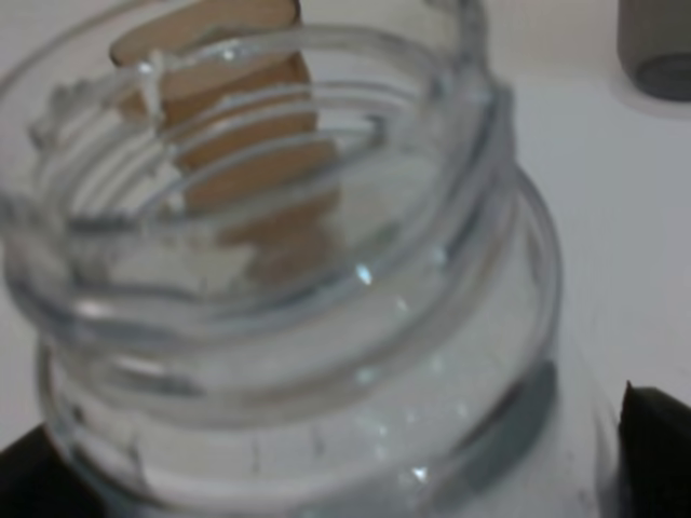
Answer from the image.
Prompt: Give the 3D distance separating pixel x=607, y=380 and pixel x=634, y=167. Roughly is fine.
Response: 11 centimetres

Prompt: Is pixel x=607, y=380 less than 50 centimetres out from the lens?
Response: Yes

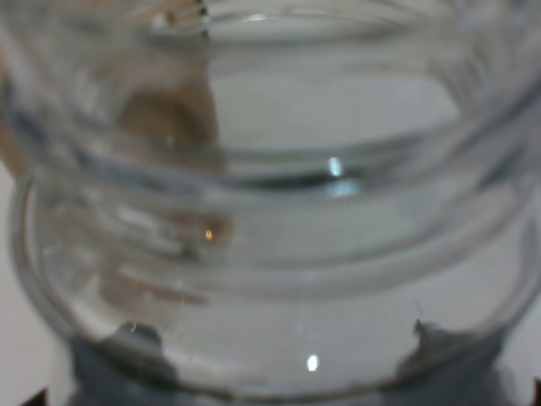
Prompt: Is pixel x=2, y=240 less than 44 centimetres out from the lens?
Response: Yes

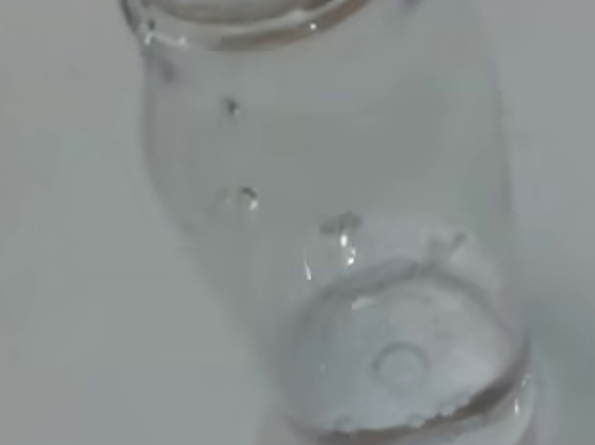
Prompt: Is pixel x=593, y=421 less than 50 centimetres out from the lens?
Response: Yes

